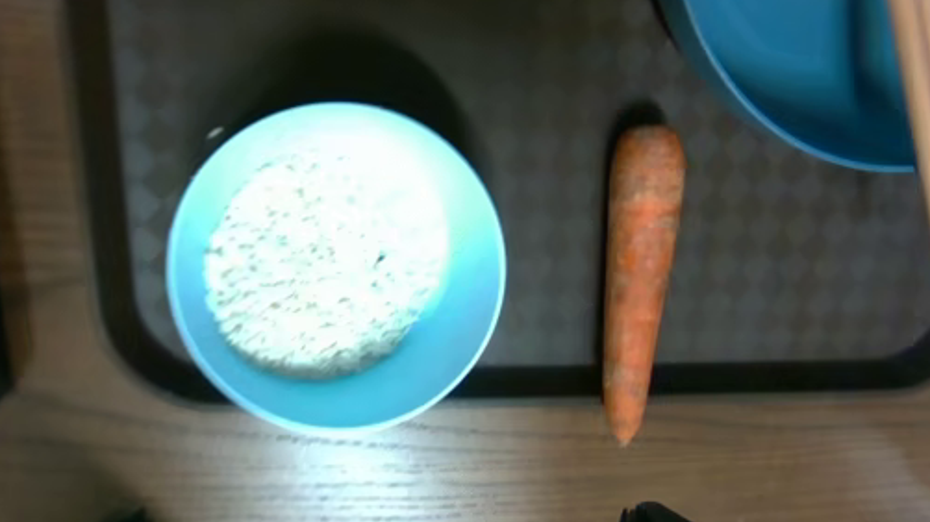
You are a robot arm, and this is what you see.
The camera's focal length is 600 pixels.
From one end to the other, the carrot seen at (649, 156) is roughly 13.3 cm.
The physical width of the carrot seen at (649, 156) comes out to 2.3 cm.
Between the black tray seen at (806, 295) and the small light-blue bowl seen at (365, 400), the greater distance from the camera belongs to the black tray.
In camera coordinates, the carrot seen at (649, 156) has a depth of 23.2 cm.
